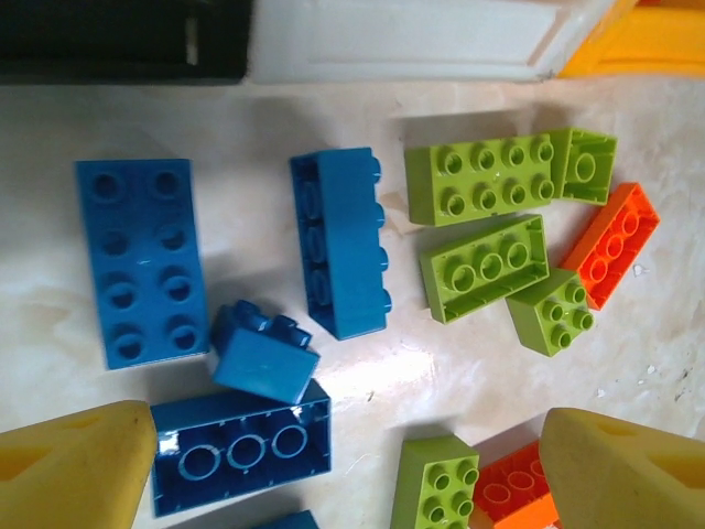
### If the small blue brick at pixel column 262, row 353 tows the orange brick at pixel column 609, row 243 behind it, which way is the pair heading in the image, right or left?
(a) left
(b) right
a

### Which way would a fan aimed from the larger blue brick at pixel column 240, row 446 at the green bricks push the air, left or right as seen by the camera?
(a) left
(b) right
b

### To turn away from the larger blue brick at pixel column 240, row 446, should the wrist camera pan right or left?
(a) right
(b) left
a

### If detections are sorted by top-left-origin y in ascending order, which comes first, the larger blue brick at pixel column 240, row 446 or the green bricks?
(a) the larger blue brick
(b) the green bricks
b

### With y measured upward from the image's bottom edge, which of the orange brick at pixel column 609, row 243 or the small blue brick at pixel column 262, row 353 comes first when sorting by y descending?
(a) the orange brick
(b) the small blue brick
a

